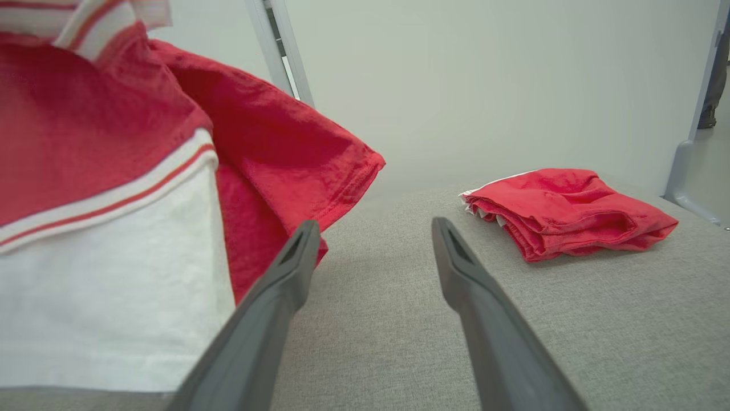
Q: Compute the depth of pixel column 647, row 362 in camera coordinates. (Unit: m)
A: about 0.18 m
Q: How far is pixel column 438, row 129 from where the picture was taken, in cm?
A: about 72 cm
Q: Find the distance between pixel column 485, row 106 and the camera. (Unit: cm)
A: about 69 cm
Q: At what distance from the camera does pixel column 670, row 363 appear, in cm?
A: about 18 cm
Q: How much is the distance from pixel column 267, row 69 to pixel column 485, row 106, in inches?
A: about 21 in
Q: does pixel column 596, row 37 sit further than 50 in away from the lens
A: no
